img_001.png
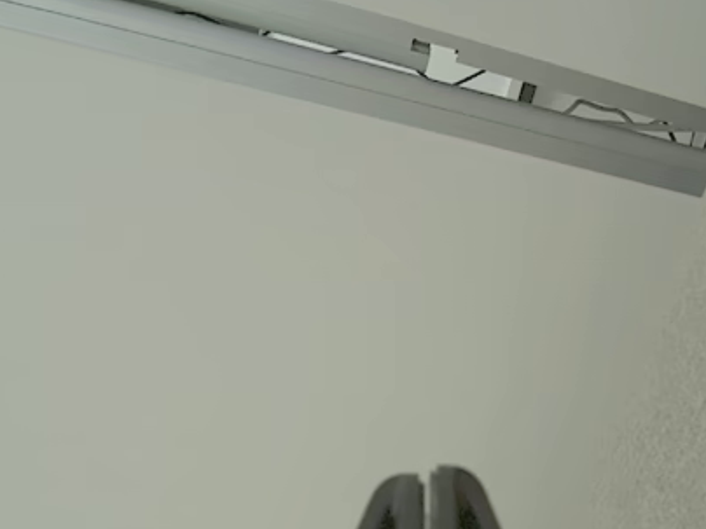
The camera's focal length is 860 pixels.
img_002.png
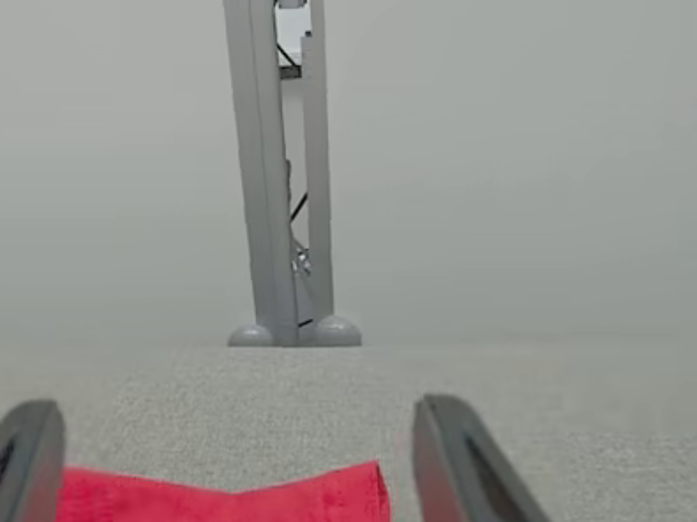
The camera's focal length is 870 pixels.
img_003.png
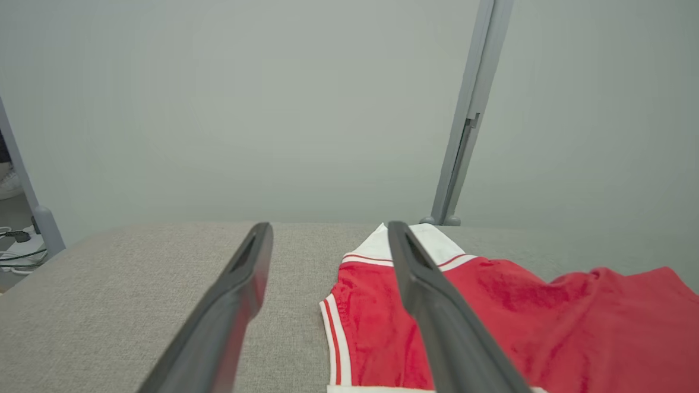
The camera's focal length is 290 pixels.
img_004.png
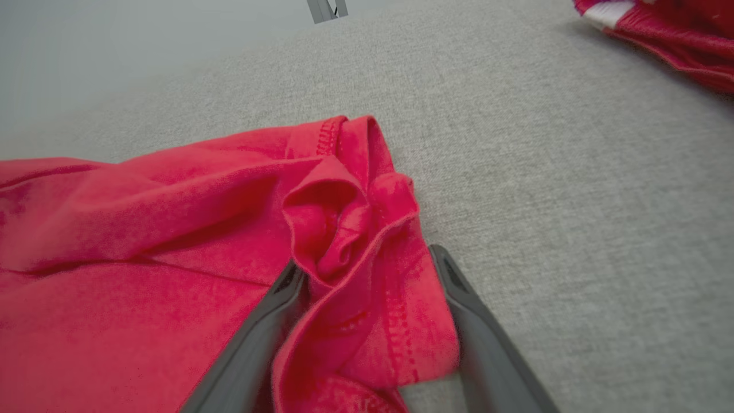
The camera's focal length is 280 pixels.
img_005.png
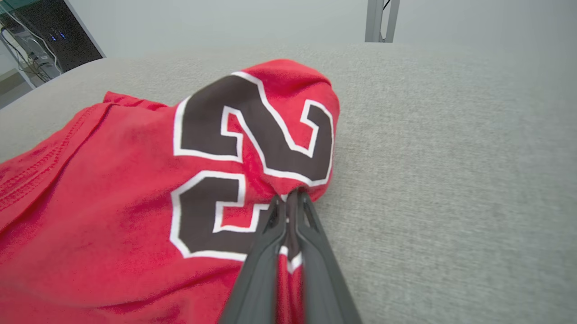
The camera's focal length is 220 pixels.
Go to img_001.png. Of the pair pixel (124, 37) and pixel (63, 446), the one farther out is pixel (63, 446).
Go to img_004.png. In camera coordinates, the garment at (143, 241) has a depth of 10.5 centimetres.
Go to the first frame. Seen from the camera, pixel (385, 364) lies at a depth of 79.2 centimetres.
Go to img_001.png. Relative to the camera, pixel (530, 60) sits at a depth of 68.5 centimetres.
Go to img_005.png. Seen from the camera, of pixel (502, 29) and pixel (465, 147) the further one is pixel (502, 29).
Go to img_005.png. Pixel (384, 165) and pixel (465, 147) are 5.5 centimetres apart.
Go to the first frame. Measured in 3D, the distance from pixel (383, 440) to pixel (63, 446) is 31.8 centimetres.
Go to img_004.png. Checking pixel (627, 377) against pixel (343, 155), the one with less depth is pixel (627, 377).
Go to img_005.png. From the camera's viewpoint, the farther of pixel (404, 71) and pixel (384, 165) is pixel (404, 71).
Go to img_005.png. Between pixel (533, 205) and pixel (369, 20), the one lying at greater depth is pixel (369, 20).
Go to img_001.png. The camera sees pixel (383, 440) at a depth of 82.4 centimetres.
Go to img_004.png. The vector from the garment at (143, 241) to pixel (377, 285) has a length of 9.1 centimetres.
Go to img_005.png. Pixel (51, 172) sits 17.3 centimetres from the camera.
